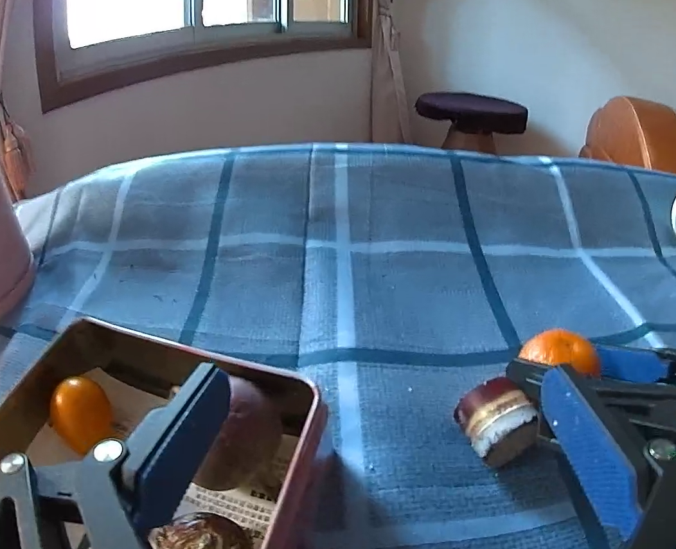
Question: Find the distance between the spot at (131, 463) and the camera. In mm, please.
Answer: about 69 millimetres

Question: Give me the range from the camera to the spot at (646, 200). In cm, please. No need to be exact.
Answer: about 31 centimetres

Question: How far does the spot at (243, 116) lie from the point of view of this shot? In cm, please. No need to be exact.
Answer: about 141 centimetres

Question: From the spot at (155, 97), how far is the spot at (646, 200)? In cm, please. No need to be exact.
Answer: about 125 centimetres

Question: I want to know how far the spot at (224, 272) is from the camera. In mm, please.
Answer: about 279 millimetres

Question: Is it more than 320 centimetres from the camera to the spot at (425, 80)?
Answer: no

